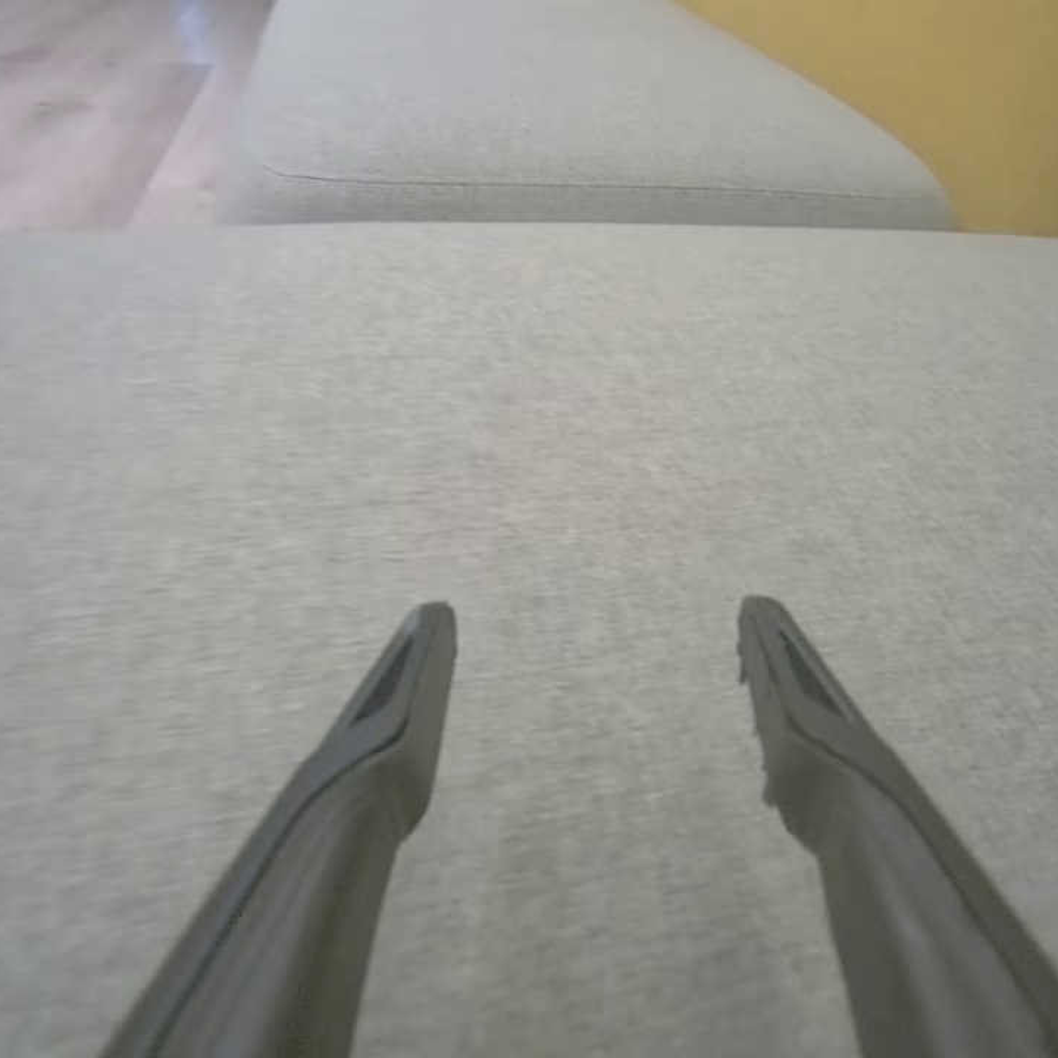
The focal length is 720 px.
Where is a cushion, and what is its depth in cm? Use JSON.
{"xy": [438, 108], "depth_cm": 47.4}
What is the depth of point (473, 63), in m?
0.532
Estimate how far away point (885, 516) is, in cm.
17.3
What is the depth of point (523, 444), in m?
0.179
